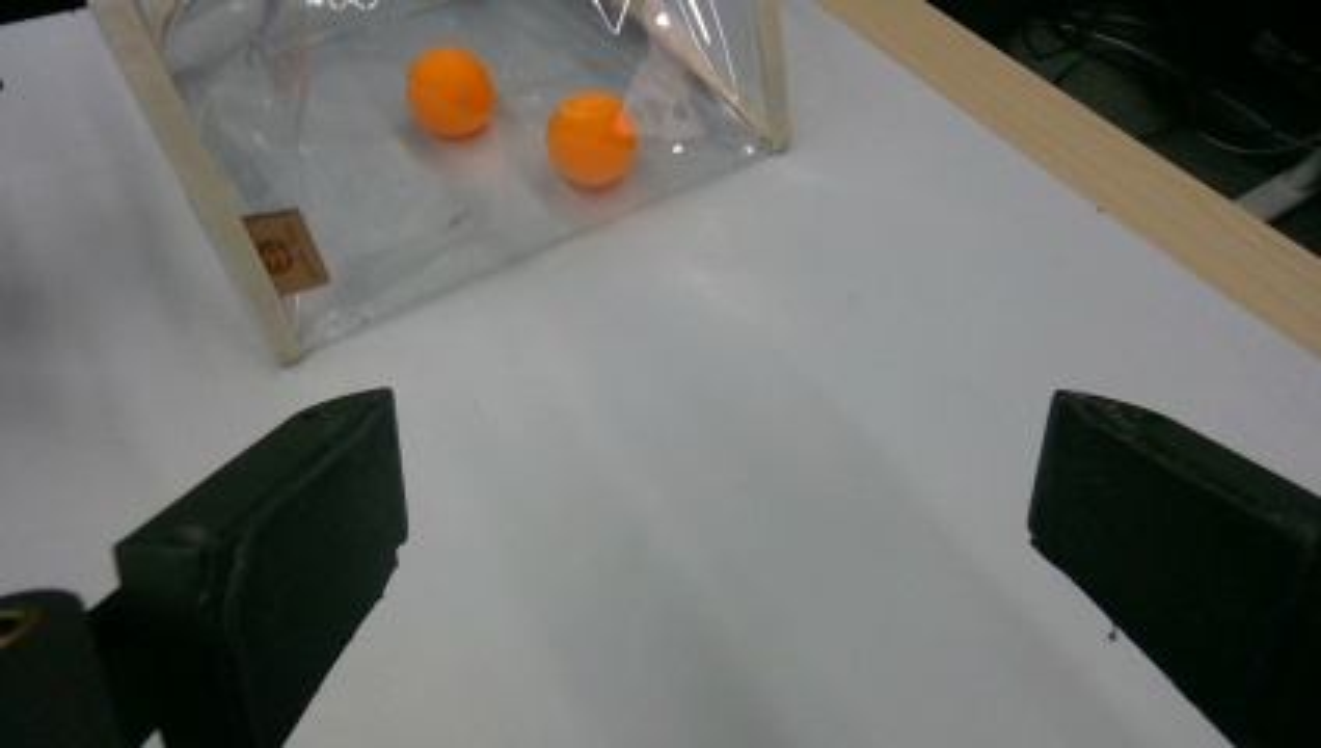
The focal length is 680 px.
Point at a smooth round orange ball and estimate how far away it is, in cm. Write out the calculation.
Position in the image: (447, 85)
Edges: (420, 121), (477, 64)
Span in the image = sqrt((477 - 420)^2 + (121 - 64)^2) = 81 px
True span ≈ 3.8 cm
Depth = focal length * true span / span in the image = 680 * 3.8 / 81 = 31.9 cm
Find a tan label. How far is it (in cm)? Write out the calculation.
Position in the image: (278, 229)
Edges: (270, 214), (304, 287)
Span in the image = sqrt((304 - 270)^2 + (287 - 214)^2) = 81 px
True span ≈ 2.8 cm
Depth = focal length * true span / span in the image = 680 * 2.8 / 81 = 23.5 cm
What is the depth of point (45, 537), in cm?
21.8
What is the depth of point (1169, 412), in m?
0.264
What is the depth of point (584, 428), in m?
0.248
